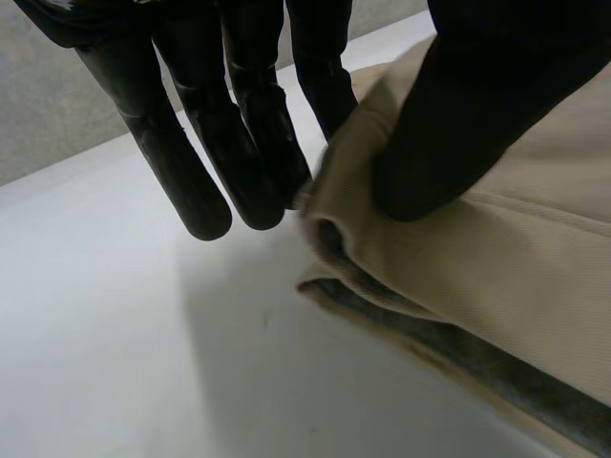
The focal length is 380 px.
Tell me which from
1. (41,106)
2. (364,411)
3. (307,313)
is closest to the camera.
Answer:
(364,411)

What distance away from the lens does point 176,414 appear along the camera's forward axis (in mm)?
124

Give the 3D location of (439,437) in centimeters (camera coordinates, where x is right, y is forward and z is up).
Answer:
(3.4, 9.5, -5.3)

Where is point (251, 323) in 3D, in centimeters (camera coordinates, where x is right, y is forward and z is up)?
(-2.2, 14.8, -3.6)

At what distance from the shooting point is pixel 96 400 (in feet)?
0.458

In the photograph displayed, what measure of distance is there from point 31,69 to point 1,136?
0.106 metres

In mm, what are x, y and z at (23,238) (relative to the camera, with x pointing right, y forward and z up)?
(-240, 315, -5)

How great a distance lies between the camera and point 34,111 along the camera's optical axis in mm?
517

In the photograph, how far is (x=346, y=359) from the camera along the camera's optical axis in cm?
12.2

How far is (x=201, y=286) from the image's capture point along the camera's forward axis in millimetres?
179

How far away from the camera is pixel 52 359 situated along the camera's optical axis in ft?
0.551

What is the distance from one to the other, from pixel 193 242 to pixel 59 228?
0.165 m

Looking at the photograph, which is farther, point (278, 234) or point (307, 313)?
point (278, 234)

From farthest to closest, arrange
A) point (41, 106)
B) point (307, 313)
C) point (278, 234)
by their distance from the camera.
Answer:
point (41, 106) → point (278, 234) → point (307, 313)

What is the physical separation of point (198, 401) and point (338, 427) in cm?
5.0

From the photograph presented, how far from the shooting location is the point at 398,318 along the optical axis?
127mm

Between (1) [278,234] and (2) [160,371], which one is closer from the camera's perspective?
(2) [160,371]

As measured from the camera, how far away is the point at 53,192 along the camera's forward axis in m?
0.409

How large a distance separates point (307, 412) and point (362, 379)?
0.063 feet

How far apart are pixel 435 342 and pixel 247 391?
0.206 ft

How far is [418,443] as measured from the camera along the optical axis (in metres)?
0.096

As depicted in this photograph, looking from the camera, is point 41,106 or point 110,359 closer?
point 110,359
